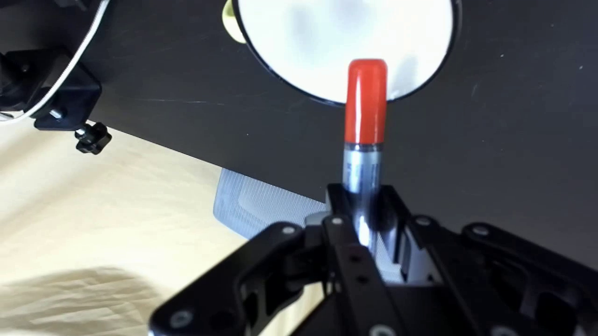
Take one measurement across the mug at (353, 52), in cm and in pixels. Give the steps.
Actual size ≈ 9.3 cm
Edges: (255, 52), (448, 52)
Size in pixels = 448 - 255 = 193 px
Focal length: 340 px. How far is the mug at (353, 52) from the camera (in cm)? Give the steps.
Distance from the camera = focal length · actual size / size in pixels = 340 · 9.3 / 193 = 16.4 cm
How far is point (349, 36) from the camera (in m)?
0.149
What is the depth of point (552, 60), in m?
0.224
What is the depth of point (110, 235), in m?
0.689
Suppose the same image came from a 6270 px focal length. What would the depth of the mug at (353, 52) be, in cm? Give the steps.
Distance from the camera = focal length · actual size / size in pixels = 6270 · 9.3 / 193 = 302.1 cm
